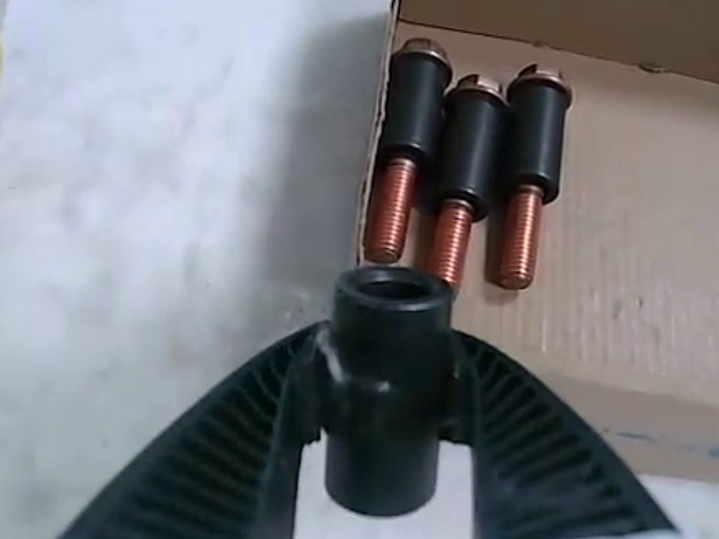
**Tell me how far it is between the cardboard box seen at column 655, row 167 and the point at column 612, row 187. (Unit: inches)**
0.7 inches

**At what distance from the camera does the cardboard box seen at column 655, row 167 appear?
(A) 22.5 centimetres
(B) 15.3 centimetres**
A

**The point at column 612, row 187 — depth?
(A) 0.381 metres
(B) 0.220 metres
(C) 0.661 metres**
B

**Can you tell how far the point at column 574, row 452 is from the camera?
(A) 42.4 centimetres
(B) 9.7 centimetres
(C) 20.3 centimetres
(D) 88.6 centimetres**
B

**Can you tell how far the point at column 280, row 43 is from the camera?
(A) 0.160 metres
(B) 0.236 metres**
B

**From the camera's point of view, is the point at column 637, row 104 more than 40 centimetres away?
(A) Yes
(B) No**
B

